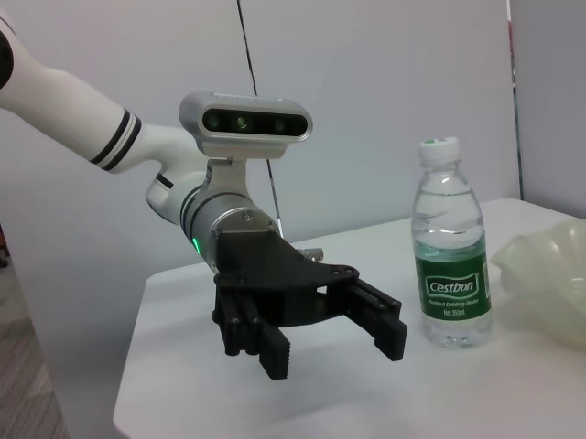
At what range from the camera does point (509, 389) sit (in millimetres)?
415

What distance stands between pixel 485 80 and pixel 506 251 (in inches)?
16.84

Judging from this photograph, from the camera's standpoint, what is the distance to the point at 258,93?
0.830 m

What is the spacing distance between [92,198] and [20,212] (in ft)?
0.338

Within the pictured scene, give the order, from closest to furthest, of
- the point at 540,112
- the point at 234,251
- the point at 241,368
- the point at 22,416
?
the point at 234,251 < the point at 241,368 < the point at 540,112 < the point at 22,416

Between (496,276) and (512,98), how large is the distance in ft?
1.262

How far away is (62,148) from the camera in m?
0.800

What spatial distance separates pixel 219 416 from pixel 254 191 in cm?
46.7

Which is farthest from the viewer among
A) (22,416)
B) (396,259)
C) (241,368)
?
(22,416)

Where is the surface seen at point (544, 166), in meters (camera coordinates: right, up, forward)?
(0.374, 0.082, 0.853)

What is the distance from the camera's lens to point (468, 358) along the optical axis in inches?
18.34

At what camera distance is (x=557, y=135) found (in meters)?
0.805

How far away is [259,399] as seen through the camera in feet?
1.505

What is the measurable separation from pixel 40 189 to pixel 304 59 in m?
0.428

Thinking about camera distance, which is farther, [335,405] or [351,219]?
[351,219]

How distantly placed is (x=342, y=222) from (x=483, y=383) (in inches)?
19.47

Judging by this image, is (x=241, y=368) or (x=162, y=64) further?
(x=162, y=64)

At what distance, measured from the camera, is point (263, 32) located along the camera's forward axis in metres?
0.805

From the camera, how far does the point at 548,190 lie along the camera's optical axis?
0.855 m

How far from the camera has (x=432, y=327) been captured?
0.489 meters

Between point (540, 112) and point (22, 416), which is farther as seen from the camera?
point (22, 416)

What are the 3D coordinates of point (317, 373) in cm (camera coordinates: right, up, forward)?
(1.6, -13.3, 48.2)

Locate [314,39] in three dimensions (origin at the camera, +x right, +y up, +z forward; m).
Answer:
(0.022, 0.266, 0.817)
